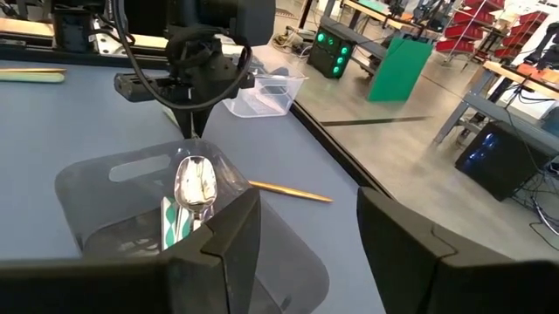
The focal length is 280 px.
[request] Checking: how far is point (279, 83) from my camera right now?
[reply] around 50.7 cm
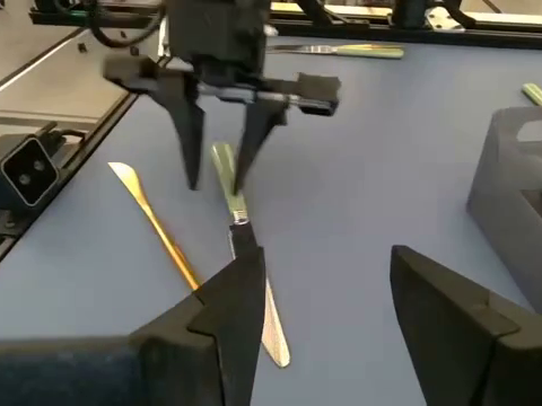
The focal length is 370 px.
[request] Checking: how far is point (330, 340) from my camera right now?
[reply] around 22.6 cm
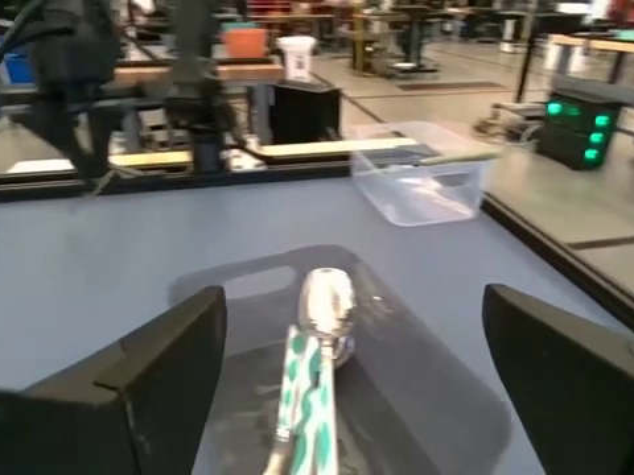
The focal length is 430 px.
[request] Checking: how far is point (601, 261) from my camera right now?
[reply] around 212.3 cm
